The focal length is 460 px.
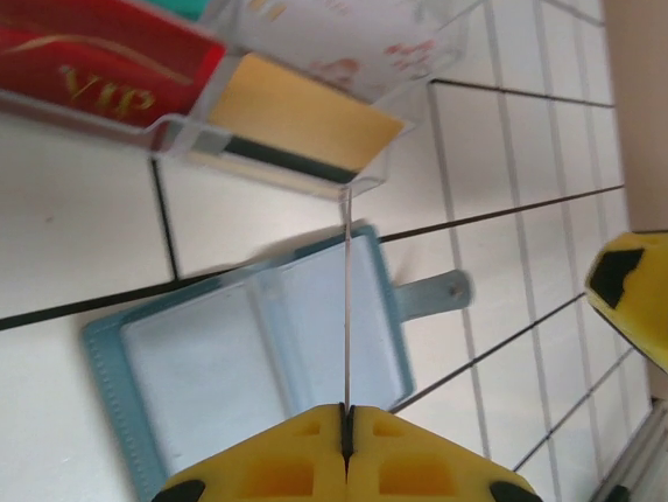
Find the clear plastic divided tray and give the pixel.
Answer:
[296,181]

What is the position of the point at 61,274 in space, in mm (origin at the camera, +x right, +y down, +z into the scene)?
(-95, 8, 161)

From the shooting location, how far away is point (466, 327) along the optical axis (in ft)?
1.061

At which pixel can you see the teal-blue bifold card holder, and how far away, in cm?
[245,361], 19.4 cm

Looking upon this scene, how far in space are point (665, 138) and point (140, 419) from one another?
2.269 ft

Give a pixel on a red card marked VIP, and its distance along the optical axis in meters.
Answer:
(74, 50), 0.141 meters

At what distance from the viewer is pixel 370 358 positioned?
0.798 feet

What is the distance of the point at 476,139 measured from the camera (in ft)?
1.150

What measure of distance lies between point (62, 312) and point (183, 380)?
0.160ft

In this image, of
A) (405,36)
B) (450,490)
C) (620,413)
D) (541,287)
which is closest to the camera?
(450,490)

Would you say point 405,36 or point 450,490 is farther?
point 405,36

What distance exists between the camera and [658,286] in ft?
0.539

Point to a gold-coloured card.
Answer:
(302,116)

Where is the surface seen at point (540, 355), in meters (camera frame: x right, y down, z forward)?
(0.180, 0.091, 0.395)

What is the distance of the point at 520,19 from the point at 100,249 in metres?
0.412

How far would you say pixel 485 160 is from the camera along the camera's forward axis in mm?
357

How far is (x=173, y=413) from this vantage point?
0.561ft

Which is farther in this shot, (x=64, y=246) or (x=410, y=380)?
(x=410, y=380)

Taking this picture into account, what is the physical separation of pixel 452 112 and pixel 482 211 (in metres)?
0.076

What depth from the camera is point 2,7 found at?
0.126 m

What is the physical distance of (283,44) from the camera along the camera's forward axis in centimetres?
18.0
